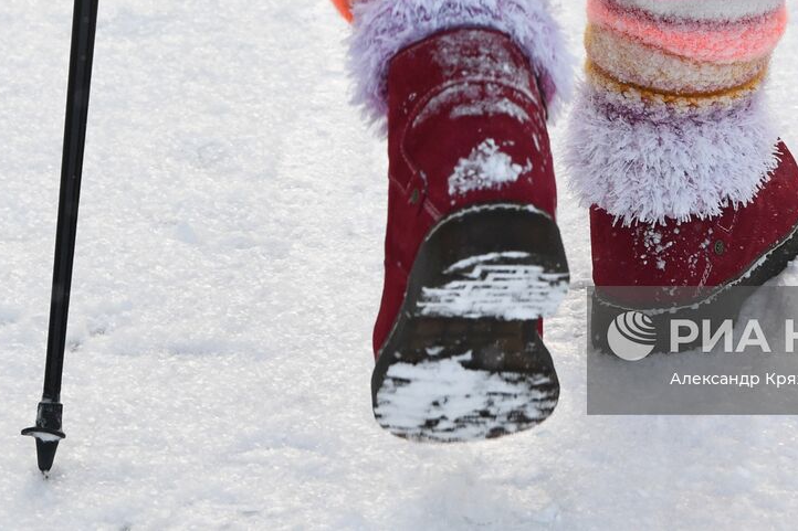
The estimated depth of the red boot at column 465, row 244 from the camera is 1.17 m.
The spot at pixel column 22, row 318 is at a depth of 1.60 m.
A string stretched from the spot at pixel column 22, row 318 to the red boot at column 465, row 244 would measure 0.55 m.
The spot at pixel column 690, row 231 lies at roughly 1.59 m from the camera.
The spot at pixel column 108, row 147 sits 1.77 m from the camera.
